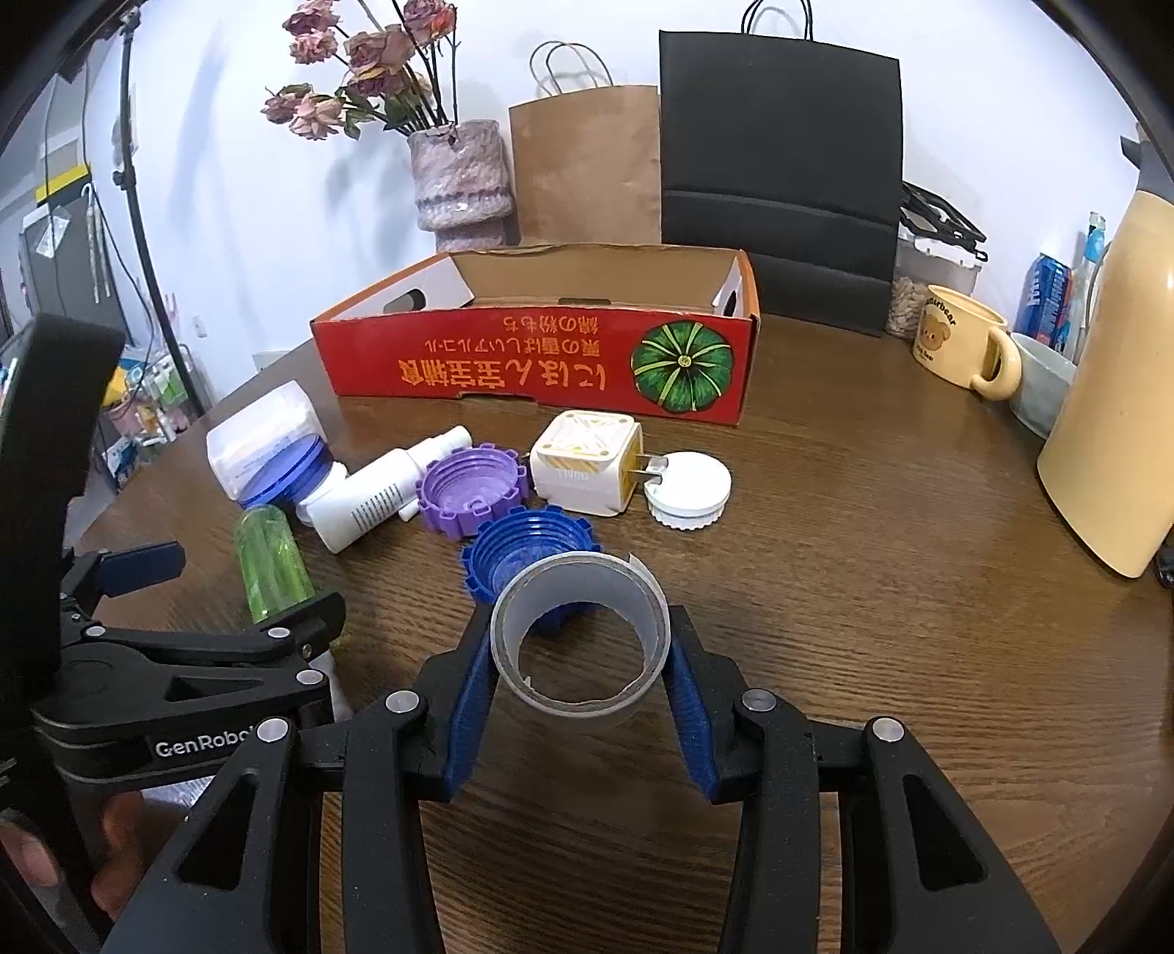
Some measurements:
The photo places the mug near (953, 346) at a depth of 29 cm.
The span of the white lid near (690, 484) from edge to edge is 3 cm.
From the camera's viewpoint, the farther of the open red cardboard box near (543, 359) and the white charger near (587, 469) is the open red cardboard box.
